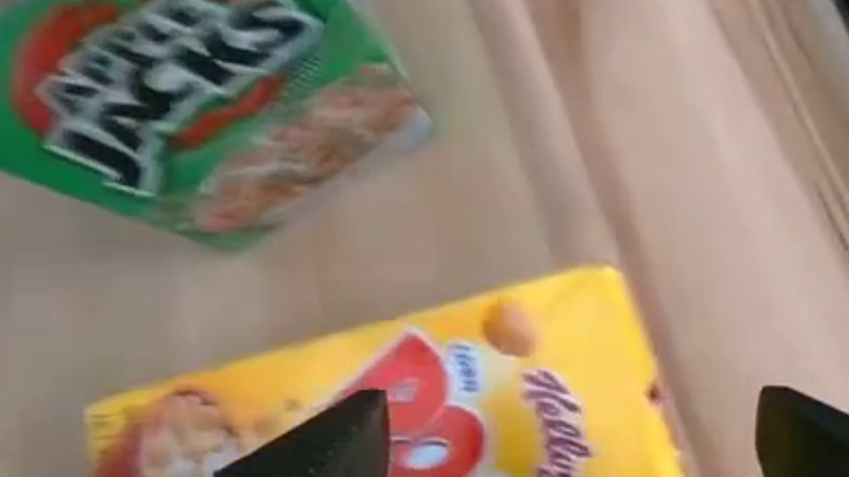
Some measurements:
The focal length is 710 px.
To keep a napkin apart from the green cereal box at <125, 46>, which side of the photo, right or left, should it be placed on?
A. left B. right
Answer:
B
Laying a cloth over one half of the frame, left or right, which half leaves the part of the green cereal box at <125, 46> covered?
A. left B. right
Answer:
A
